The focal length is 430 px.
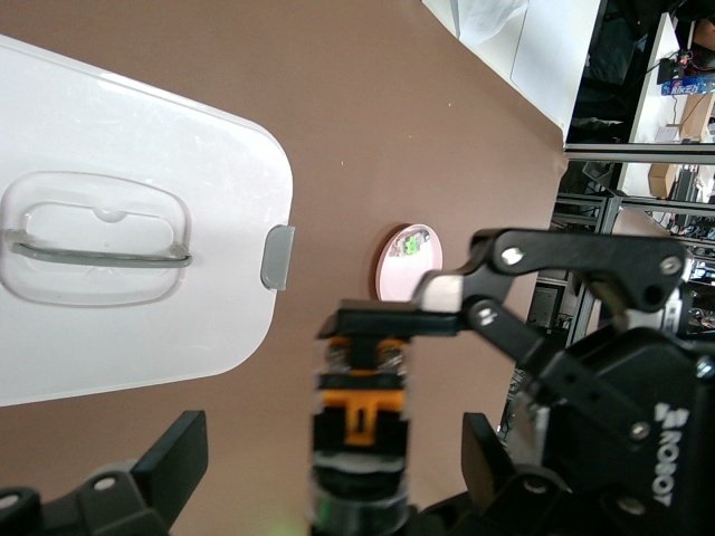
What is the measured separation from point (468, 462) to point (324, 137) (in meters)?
0.553

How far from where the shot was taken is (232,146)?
369 millimetres

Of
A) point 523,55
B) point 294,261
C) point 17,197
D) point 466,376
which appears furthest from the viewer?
point 466,376

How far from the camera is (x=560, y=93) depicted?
1132mm

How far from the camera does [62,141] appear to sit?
284 millimetres

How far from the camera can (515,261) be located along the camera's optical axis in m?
0.171

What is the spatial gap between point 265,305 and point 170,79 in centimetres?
26.7

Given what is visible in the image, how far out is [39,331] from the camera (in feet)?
0.976

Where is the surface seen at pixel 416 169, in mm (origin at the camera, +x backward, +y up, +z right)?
(-783, 188, 100)

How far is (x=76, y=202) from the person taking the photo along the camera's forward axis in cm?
29.7

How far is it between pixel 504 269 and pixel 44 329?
1.012 ft

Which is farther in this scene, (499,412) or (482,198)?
(499,412)

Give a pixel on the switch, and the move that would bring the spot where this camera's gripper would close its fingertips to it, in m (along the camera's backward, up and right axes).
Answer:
[358,429], offset (0.002, 0.003, 0.009)

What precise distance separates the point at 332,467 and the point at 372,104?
611 millimetres

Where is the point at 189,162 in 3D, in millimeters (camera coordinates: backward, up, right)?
(-346, 89, -138)

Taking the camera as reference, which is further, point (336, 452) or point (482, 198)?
point (482, 198)

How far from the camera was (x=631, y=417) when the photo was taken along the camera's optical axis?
0.159 meters

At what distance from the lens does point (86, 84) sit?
28.6 cm
